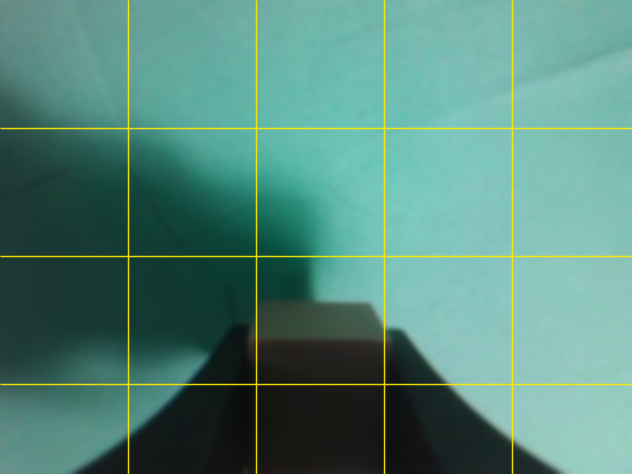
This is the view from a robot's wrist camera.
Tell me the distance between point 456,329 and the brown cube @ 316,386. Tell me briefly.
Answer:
Around 0.067 m, point to point.
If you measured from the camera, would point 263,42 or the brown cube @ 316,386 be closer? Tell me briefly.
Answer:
The brown cube @ 316,386.
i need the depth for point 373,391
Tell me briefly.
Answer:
Its depth is about 0.097 m.
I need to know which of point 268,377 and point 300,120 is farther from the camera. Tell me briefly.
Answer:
It's point 300,120.
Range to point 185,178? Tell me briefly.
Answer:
About 0.132 m from the camera.
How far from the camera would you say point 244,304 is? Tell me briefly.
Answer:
The camera is 0.140 m from point 244,304.
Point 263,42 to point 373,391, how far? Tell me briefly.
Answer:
The distance is about 0.090 m.
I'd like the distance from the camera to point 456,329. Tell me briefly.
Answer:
Somewhere near 0.149 m.
